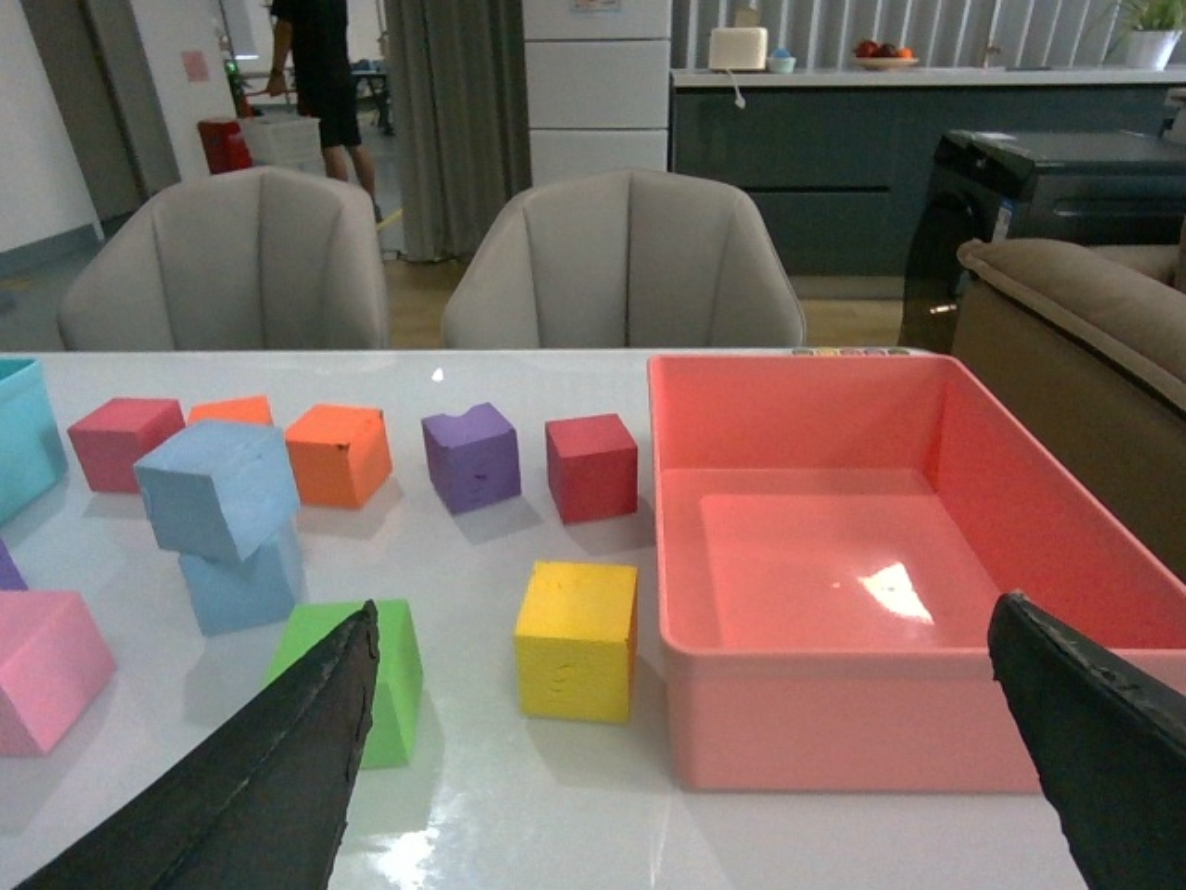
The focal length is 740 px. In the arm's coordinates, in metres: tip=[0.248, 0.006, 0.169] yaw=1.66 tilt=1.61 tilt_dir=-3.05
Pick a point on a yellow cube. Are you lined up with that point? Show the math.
Yellow cube: at (577, 640)
Where the gripper would land if lowered straight down: below the image
Error right in the image ≈ -0.023 m
Error up in the image ≈ 0.210 m
Image right, in the arm's axes = (cos(yaw), sin(yaw)) = (cos(1.66), sin(1.66)) = (-0.089, 0.996)
Image up, in the arm's axes = (-sin(yaw), cos(yaw)) = (-0.996, -0.089)
Move = error right × image right + error up × image up = -0.023 × (-0.089, 0.996) + 0.210 × (-0.996, -0.089) = (-0.207, -0.042) m
Goal = tip + move = (0.248, 0.006) + (-0.207, -0.042) = (0.041, -0.036) m
Length of the move = √((-0.207)² + (-0.042)²) = 0.211 m
Lined up (within 0.02 m)? 0.211 ≥ 0.02, so no
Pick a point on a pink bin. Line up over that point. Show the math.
Pink bin: at (818, 679)
Where the gripper would land if lowered straight down: below the image
Error right in the image ≈ 0.082 m
Error up in the image ≈ 0.153 m
Image right, in the arm's axes = (cos(yaw), sin(yaw)) = (cos(1.66), sin(1.66)) = (-0.089, 0.996)
Image up, in the arm's axes = (-sin(yaw), cos(yaw)) = (-0.996, -0.089)
Move = error right × image right + error up × image up = 0.082 × (-0.089, 0.996) + 0.153 × (-0.996, -0.089) = (-0.160, 0.068) m
Goal = tip + move = (0.248, 0.006) + (-0.160, 0.068) = (0.088, 0.074) m
Length of the move = √((-0.160)² + 0.068²) = 0.174 m
Lined up before moving (within 0.02 m)? 0.174 ≥ 0.02, so no
